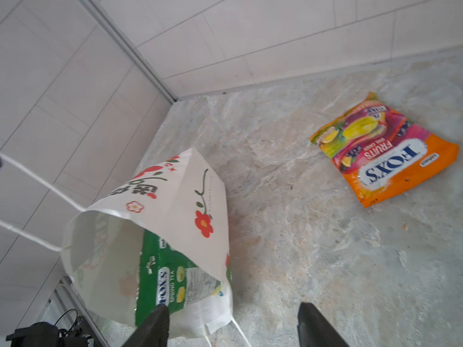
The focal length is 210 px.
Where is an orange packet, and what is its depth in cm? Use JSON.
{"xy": [387, 154], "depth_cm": 32.0}
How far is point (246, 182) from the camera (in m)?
0.46
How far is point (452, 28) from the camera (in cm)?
34.8
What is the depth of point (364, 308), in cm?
27.2
